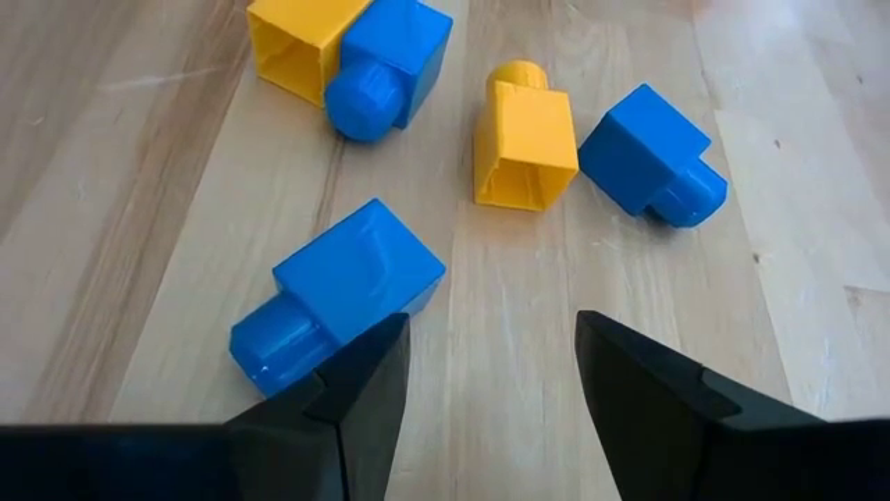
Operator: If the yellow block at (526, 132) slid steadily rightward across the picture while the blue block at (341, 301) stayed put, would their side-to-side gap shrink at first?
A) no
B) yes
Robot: A
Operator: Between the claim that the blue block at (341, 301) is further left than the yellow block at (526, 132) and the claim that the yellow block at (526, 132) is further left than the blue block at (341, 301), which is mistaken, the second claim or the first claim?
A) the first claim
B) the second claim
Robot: B
